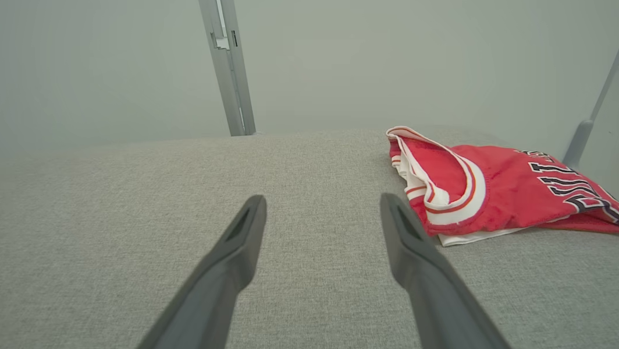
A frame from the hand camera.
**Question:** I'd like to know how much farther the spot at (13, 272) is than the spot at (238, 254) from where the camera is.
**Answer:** 0.16m

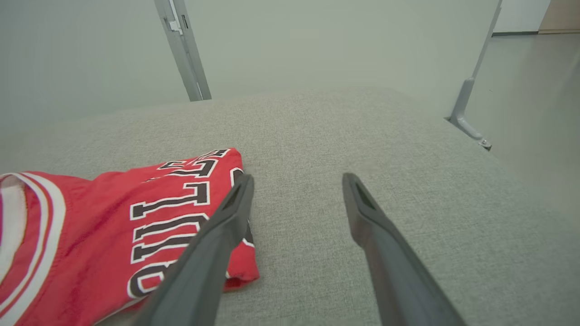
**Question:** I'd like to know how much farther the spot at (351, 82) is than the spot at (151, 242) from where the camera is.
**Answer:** 0.62m

